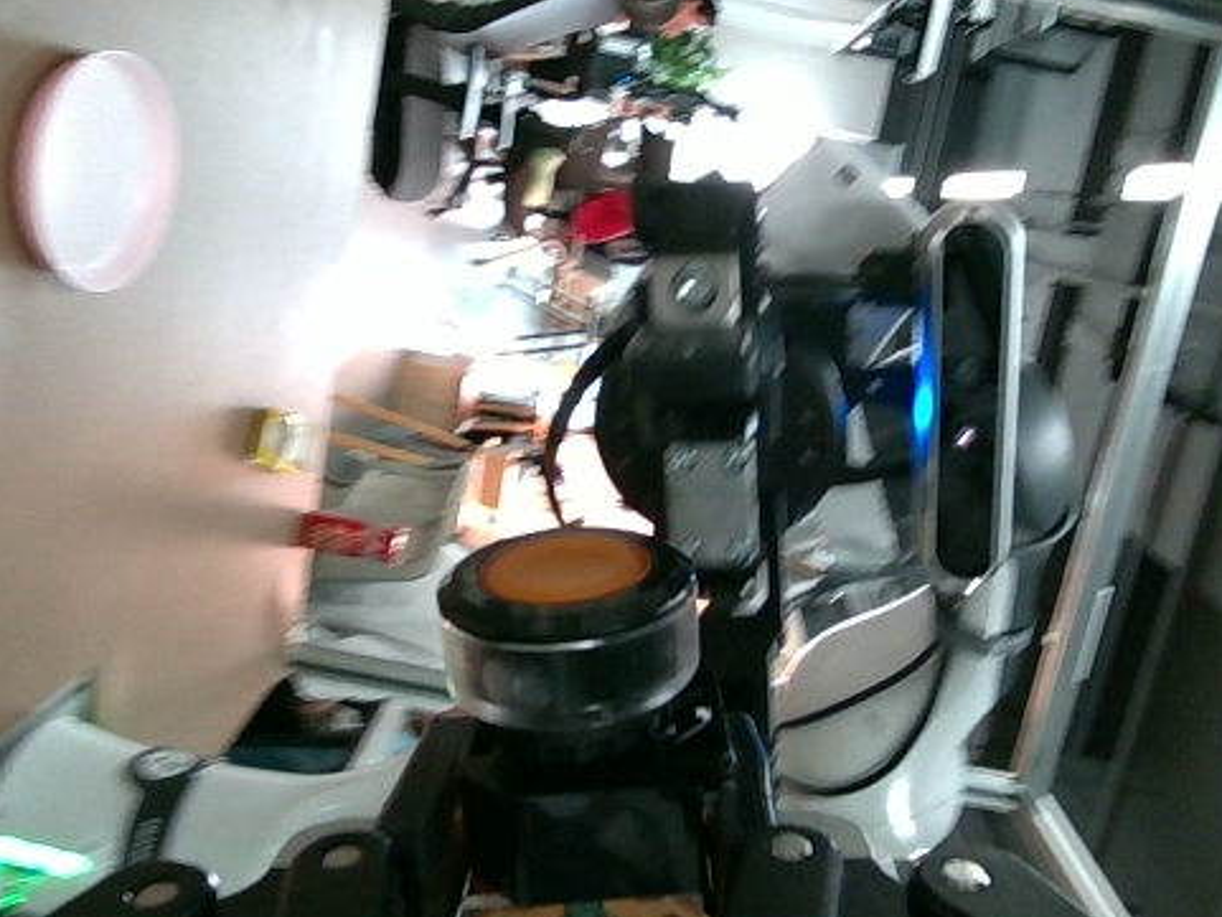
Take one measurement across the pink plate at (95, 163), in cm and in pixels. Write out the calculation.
True size ≈ 18.0 cm
Edge pixels: (96, 54), (96, 290)
Size in pixels = 290 − 54 = 236 px
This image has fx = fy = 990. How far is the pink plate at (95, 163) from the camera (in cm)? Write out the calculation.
Depth = focal length × true size ÷ size in pixels = 990 × 18.0 ÷ 236 = 75.5 cm
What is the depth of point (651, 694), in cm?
13.5
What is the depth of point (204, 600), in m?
1.144
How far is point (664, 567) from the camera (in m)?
0.146
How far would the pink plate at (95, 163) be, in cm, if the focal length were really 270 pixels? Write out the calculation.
Depth = focal length × true size ÷ size in pixels = 270 × 18.0 ÷ 236 = 20.6 cm
